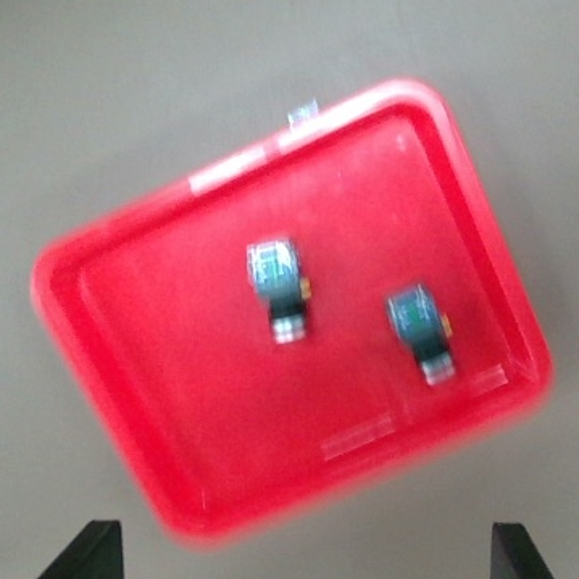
Operator: How far am I from the red tray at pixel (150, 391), measured at the fingertips?
A) 371mm B) 251mm C) 169mm D) 114mm
Robot: A
